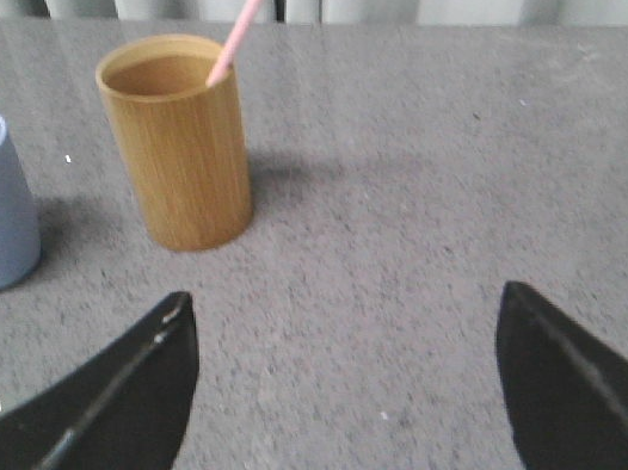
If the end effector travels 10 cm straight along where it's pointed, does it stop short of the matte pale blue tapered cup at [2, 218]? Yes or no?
yes
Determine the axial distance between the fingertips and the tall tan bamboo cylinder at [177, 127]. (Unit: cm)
23.5 cm
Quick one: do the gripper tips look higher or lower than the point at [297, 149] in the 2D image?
lower
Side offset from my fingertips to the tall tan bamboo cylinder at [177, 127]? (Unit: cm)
10.4 cm left
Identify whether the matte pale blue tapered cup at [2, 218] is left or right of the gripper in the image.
left
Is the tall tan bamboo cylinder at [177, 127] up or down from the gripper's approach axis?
down
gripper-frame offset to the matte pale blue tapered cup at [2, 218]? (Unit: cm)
21.3 cm left, 8.4 cm down, 22.9 cm forward
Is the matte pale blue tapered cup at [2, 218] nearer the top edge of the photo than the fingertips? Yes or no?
yes
